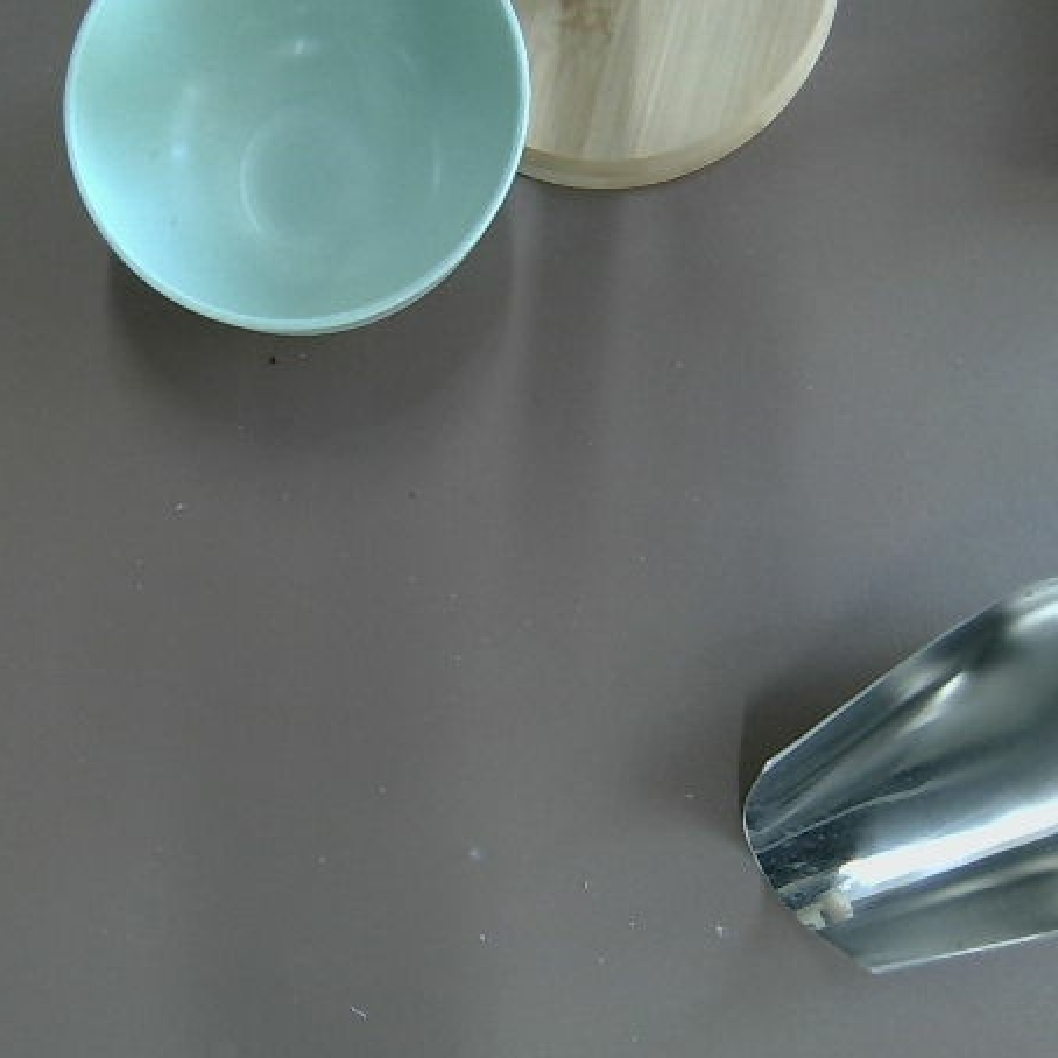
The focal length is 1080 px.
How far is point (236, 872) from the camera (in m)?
0.356
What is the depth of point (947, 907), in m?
0.329
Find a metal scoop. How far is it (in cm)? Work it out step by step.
Location: (982, 779)
Endpoints: (940, 635), (1007, 945)
Size in the image = √((1007 − 940)² + (945 − 635)²) = 317 px
Real size ≈ 9.7 cm
Depth = focal length × real size ÷ size in the image = 1080 × 9.7 ÷ 317 = 33.0 cm
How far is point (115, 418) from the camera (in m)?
0.366
